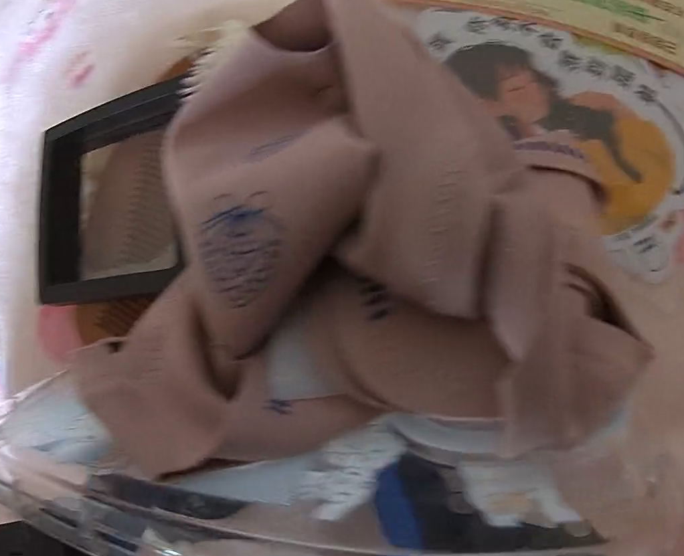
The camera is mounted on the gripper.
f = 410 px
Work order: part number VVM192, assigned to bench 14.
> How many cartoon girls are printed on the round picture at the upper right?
Just one.
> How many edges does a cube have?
Twelve edges.
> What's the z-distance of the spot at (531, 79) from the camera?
Roughly 0.084 metres.
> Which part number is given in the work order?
The part number is VVM192.
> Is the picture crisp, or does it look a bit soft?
It looks soft and somewhat blurry.
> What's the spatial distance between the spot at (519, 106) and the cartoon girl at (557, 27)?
Roughly 0.029 metres.
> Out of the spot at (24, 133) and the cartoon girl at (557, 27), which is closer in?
The cartoon girl at (557, 27).
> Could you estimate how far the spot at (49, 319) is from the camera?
Roughly 0.115 metres.
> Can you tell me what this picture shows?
A crumpled brownish-pink piece of fabric with blue markings lies in front of a dark-framed object and a round cartoon picture, with clear plastic along the bottom.
